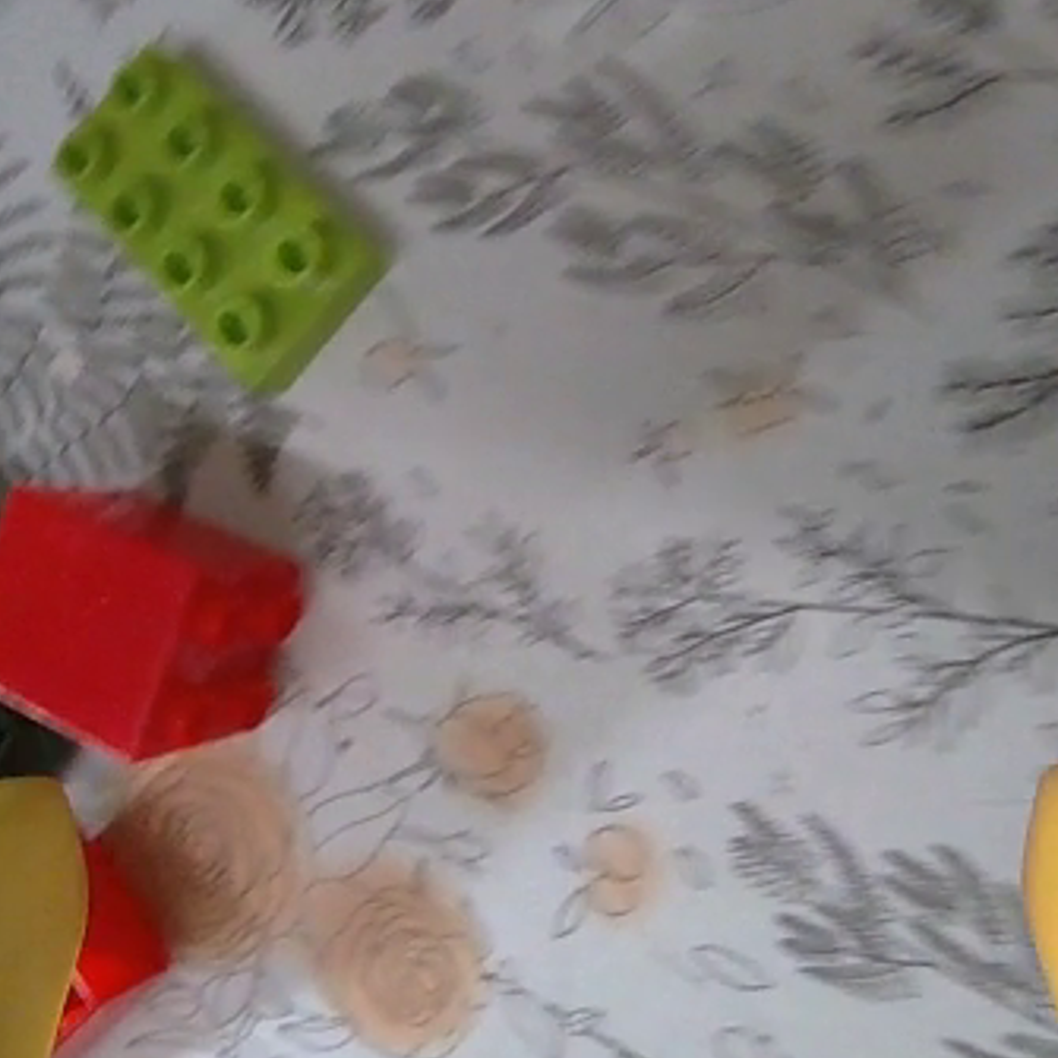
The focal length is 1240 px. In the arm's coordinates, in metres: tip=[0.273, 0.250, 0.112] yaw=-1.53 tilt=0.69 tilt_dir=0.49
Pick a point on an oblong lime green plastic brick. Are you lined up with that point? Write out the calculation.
Oblong lime green plastic brick: pixel (216, 206)
Spot straight below the gripper: (771, 707)
Error right in the picture ≈ -0.088 m
Error up in the picture ≈ 0.084 m
Picture right, in the arm's axes = (cos(yaw), sin(yaw)) = (cos(-1.53), sin(-1.53)) = (0.041, -0.999)
Picture up, in the arm's axes = (-sin(yaw), cos(yaw)) = (0.999, 0.041)
Move = error right · picture right + error up · picture up = -0.088 · (0.041, -0.999) + 0.084 · (0.999, 0.041) = (0.080, 0.091) m
Goal = tip + move = (0.273, 0.250) + (0.080, 0.091) = (0.353, 0.341) m
Length of the move = √(0.080² + 0.091²) = 0.121 m
Lined up (within 0.02 m)? 0.121 ≥ 0.02, so no
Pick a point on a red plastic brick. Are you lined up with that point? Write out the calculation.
Red plastic brick: pixel (124, 620)
Spot straight below the gripper: (771, 707)
Error right in the picture ≈ -0.091 m
Error up in the picture ≈ 0.015 m
Picture right, in the arm's axes = (cos(yaw), sin(yaw)) = (cos(-1.53), sin(-1.53)) = (0.041, -0.999)
Picture up, in the arm's axes = (-sin(yaw), cos(yaw)) = (0.999, 0.041)
Move = error right · picture right + error up · picture up = -0.091 · (0.041, -0.999) + 0.015 · (0.999, 0.041) = (0.011, 0.092) m
Goal = tip + move = (0.273, 0.250) + (0.011, 0.092) = (0.284, 0.342) m
Length of the move = √(0.011² + 0.092²) = 0.093 m
Lined up (within 0.02 m)? 0.093 ≥ 0.02, so no
